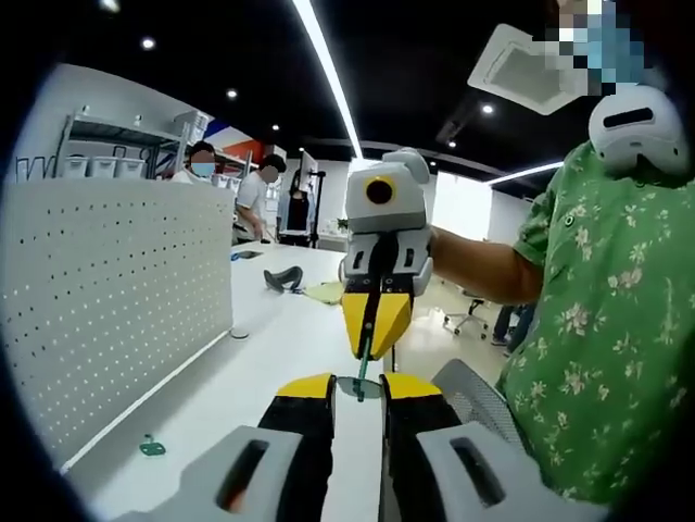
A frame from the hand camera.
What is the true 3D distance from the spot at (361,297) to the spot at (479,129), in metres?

4.270 m

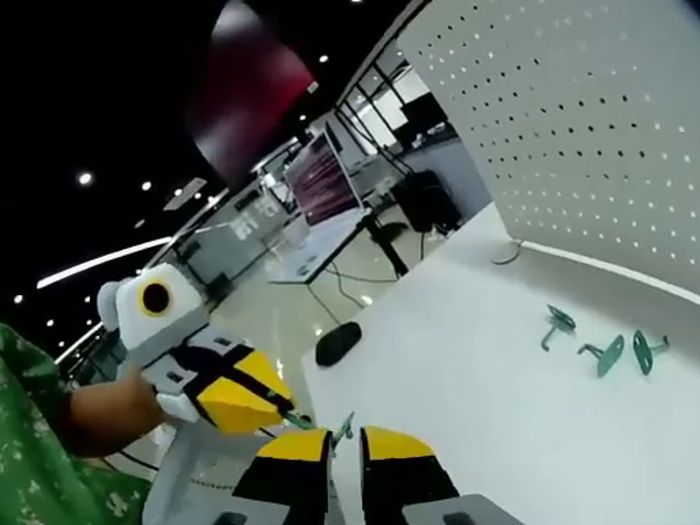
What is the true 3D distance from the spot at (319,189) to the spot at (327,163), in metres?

0.112 m

